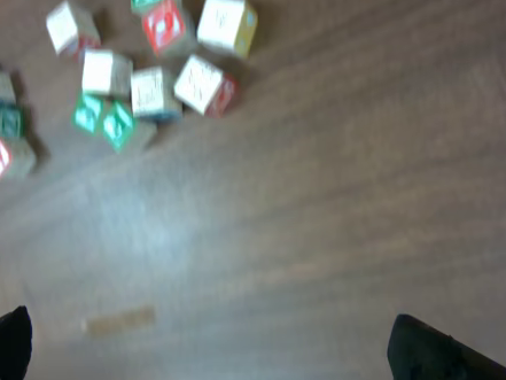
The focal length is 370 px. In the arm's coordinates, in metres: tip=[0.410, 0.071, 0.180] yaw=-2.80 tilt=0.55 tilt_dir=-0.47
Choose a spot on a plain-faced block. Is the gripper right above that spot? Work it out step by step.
Plain-faced block: at (71, 28)
Going straight down, the gripper lands at: (312, 234)
Error right in the image: about -0.197 m
Error up in the image: about 0.168 m
Image right, in the arm's axes = (cos(yaw), sin(yaw)) = (cos(-2.80), sin(-2.80)) = (-0.942, -0.335)
Image up, in the arm's axes = (-sin(yaw), cos(yaw)) = (0.335, -0.942)
Move = error right * image right + error up * image up = -0.197 * (-0.942, -0.335) + 0.168 * (0.335, -0.942) = (0.242, -0.092) m
Target = tip + move = (0.410, 0.071) + (0.242, -0.092) = (0.652, -0.021) m
Length of the move = sqrt(0.242^2 + (-0.092)^2) = 0.259 m
Lined up (within 0.02 m)? 0.259 >= 0.02, so no
